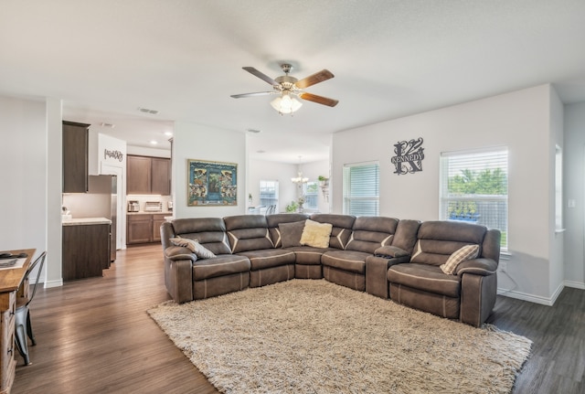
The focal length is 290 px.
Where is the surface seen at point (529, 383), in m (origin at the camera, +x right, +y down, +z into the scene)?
(1.67, 1.31, 2.03)

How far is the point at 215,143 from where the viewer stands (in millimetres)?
5801

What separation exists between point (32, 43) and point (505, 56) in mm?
4503

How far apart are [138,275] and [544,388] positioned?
5076 mm

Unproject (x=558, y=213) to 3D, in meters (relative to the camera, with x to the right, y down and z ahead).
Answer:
(3.73, 0.23, 4.02)

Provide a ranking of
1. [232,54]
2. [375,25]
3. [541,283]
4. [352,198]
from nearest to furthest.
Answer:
1. [375,25]
2. [232,54]
3. [541,283]
4. [352,198]

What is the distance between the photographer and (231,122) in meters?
5.38

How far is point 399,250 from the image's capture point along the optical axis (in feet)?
12.5

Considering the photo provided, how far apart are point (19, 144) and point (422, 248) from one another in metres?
5.95

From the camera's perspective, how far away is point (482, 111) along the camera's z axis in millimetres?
4082

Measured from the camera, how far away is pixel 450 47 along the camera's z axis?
267 centimetres

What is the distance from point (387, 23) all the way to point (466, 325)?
2.91 meters

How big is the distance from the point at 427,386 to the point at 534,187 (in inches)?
120

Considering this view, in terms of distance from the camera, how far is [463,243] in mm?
3494

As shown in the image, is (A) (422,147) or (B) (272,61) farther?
(A) (422,147)

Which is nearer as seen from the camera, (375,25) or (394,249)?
(375,25)

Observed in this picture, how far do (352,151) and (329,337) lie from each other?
13.3 feet

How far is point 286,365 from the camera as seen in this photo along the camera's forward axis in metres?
2.16

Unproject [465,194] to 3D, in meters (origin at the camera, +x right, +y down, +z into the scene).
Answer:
(2.61, -0.04, 4.32)

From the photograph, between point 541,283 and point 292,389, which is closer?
point 292,389

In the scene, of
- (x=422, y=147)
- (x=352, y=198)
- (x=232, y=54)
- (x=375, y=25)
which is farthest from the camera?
(x=352, y=198)

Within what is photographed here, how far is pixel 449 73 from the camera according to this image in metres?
3.25

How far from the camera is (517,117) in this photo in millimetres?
3758
